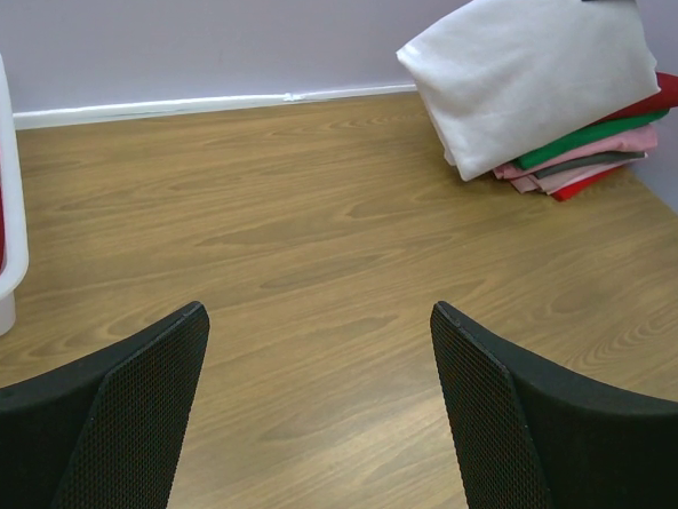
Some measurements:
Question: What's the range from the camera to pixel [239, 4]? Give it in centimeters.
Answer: Around 57.7 centimeters.

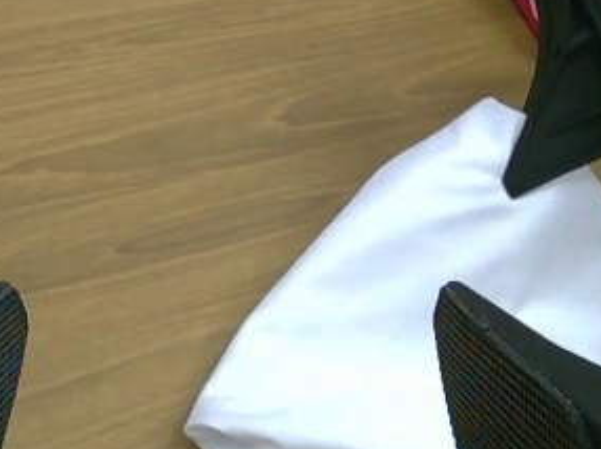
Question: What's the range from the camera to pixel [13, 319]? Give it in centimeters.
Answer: Around 14.4 centimeters.

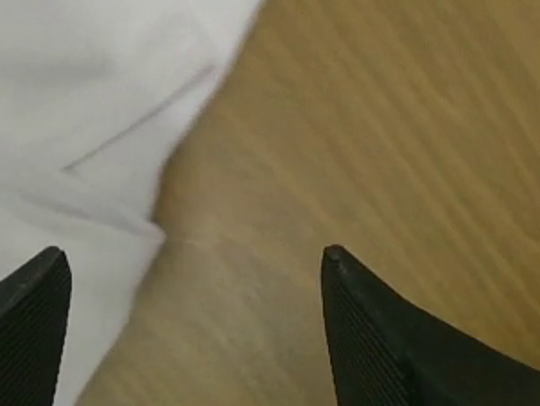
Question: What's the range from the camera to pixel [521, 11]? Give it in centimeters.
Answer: Around 26.0 centimeters.

